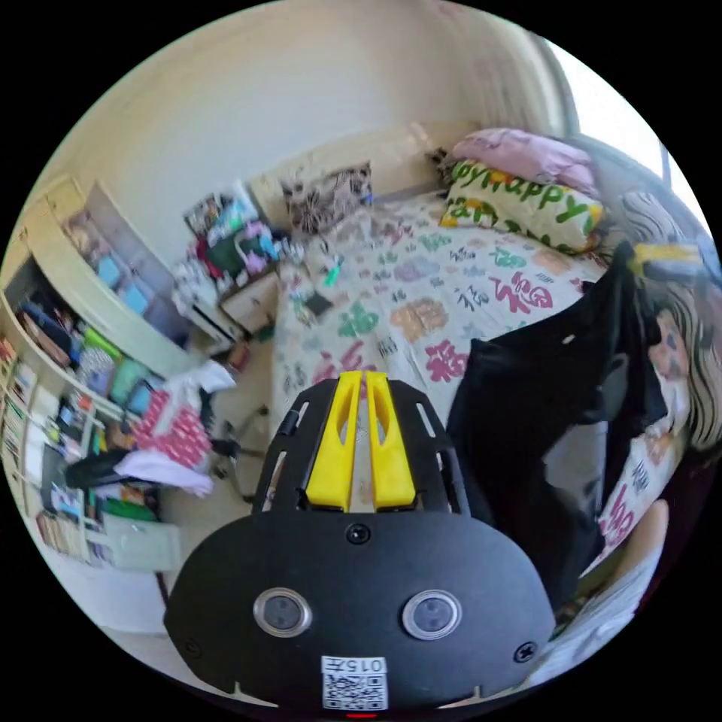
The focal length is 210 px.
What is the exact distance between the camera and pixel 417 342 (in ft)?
2.209

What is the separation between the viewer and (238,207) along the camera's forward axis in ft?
3.878

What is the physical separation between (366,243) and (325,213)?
17.87 inches

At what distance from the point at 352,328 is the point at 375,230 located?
2.494 ft

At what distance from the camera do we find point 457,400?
53.2 cm

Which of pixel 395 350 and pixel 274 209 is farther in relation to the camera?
pixel 274 209

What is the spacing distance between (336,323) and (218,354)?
60.27 inches

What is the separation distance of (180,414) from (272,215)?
162.3 cm

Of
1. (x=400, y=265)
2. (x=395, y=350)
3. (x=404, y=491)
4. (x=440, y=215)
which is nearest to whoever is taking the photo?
(x=404, y=491)

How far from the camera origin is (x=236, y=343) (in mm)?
1704

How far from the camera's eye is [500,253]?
77.4 cm

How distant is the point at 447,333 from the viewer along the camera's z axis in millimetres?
655

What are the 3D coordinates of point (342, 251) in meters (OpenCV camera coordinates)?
(-0.128, -0.690, 1.136)

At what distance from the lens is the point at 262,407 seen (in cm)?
135.3

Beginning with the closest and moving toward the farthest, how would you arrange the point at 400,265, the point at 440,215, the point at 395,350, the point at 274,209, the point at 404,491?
1. the point at 404,491
2. the point at 395,350
3. the point at 400,265
4. the point at 440,215
5. the point at 274,209

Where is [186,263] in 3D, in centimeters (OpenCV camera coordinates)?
(-137.7, -81.2, 116.3)

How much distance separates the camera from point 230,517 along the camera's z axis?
3.434 ft

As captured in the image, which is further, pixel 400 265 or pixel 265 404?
pixel 265 404

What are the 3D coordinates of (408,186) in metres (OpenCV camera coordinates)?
(0.376, -1.541, 1.370)

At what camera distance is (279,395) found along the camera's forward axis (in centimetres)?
76.7

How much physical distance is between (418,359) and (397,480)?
0.599 meters

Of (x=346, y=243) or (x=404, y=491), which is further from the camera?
(x=346, y=243)

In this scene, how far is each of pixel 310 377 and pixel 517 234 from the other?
126.6 cm
